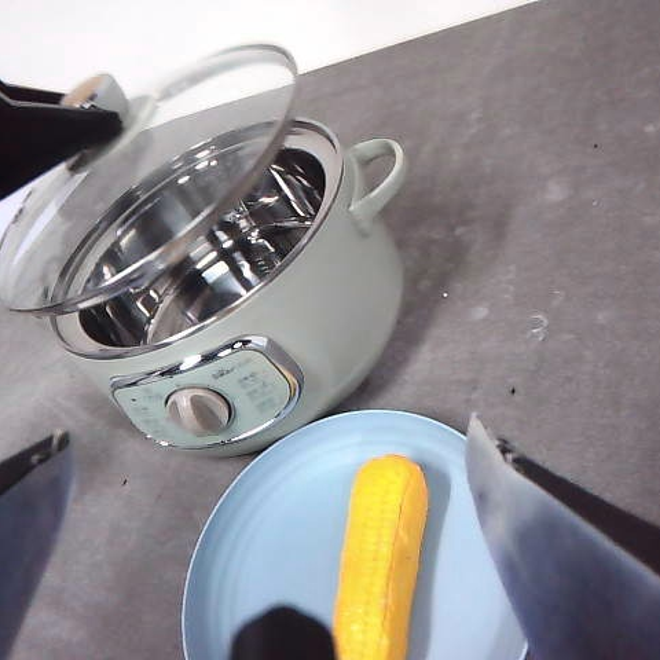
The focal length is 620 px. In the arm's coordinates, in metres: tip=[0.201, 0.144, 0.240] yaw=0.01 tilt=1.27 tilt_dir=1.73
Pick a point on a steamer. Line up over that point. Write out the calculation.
Steamer: pixel (330, 275)
Spot straight below the gripper: below the image
Offset right in the image ~ -0.016 m
Offset up in the image ~ 0.220 m
Image right, in the arm's axes = (cos(yaw), sin(yaw)) = (cos(0.01), sin(0.01)) = (1.000, 0.010)
Image up, in the arm's axes = (-sin(yaw), cos(yaw)) = (-0.010, 1.000)
Move = offset right * image right + offset up * image up = -0.016 * (1.000, 0.010) + 0.220 * (-0.010, 1.000) = (-0.018, 0.220) m
Target = tip + move = (0.201, 0.144) + (-0.018, 0.220) = (0.183, 0.364) m
Length of the move = sqrt((-0.018)**2 + 0.220**2) = 0.221 m
Lined up already (within 0.02 m)? 0.221 >= 0.02, so no
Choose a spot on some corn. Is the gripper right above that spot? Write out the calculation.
Corn: pixel (384, 550)
Spot straight below the gripper: below the image
Offset right in the image ~ -0.025 m
Offset up in the image ~ 0.081 m
Image right, in the arm's axes = (cos(yaw), sin(yaw)) = (cos(0.01), sin(0.01)) = (1.000, 0.010)
Image up, in the arm's axes = (-sin(yaw), cos(yaw)) = (-0.010, 1.000)
Move = offset right * image right + offset up * image up = -0.025 * (1.000, 0.010) + 0.081 * (-0.010, 1.000) = (-0.026, 0.081) m
Target = tip + move = (0.201, 0.144) + (-0.026, 0.081) = (0.175, 0.225) m
Length of the move = sqrt((-0.026)**2 + 0.081**2) = 0.085 m
Lined up (within 0.02 m)? 0.085 >= 0.02, so no
